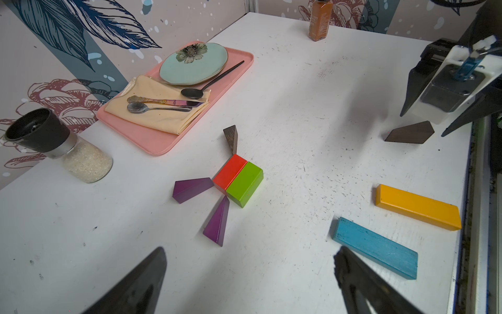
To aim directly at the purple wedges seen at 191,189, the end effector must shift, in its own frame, down.
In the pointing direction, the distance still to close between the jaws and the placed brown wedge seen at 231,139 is 240 millimeters.
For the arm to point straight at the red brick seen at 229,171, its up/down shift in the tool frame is 68 millimeters down.
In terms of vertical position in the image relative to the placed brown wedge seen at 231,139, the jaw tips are further down.
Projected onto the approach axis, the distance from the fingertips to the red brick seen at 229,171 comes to 185 millimeters.
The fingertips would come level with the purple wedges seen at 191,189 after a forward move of 170 millimeters.
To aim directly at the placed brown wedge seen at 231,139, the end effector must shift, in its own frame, down.
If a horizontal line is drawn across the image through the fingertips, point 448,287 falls below it.
